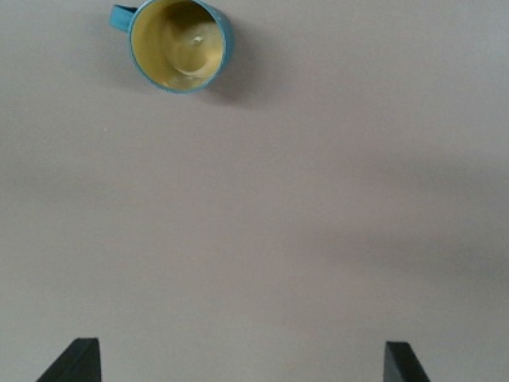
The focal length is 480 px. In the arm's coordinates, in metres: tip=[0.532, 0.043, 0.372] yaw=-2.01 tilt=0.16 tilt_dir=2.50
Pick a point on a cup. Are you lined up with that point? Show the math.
Cup: pixel (180, 44)
Going straight down, the gripper lands at: (275, 139)
Gap right in the picture ≈ -0.095 m
Gap up in the picture ≈ 0.102 m
Picture right, in the arm's axes = (cos(yaw), sin(yaw)) = (cos(-2.01), sin(-2.01)) = (-0.425, -0.905)
Picture up, in the arm's axes = (-sin(yaw), cos(yaw)) = (0.905, -0.425)
Move = gap right × picture right + gap up × picture up = -0.095 × (-0.425, -0.905) + 0.102 × (0.905, -0.425) = (0.133, 0.043) m
New position = tip + move = (0.532, 0.043) + (0.133, 0.043) = (0.665, 0.086) m
Length of the move = √(0.133² + 0.043²) = 0.140 m
Lined up (within 0.02 m)? 0.140 ≥ 0.02, so no
